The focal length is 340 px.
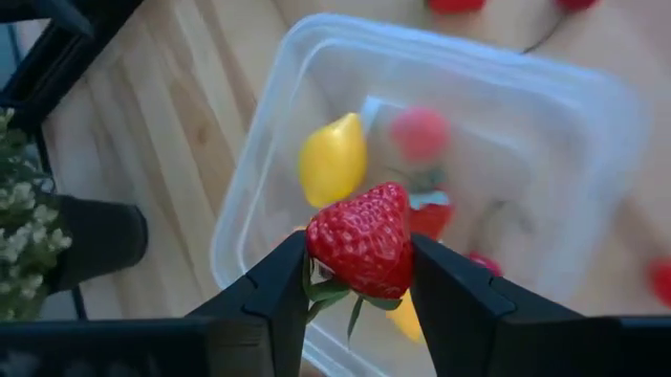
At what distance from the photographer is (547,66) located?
142 millimetres

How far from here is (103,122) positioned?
14.92 inches

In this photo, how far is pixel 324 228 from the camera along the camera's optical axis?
0.099 meters

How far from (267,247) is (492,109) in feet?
0.613

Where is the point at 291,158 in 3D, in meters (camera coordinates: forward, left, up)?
(0.263, 0.033, 0.023)

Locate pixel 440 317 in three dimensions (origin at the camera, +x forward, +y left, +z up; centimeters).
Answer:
(8.1, -2.5, -3.1)

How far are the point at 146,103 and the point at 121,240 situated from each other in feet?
0.454

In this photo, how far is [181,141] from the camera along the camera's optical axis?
0.320 metres

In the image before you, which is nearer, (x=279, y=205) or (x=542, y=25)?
(x=542, y=25)

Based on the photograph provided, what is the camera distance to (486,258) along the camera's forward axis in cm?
19.9

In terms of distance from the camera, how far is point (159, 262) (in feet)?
1.081

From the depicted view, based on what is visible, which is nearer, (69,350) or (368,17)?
(69,350)

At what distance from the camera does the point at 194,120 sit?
1.027 ft

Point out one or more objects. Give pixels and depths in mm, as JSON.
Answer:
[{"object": "strawberry", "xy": [362, 241], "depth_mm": 99}]

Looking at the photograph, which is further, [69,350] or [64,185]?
[64,185]

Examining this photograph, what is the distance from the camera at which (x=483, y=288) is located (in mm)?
69

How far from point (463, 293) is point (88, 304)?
17.70 inches

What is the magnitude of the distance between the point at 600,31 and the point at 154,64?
14.26 inches
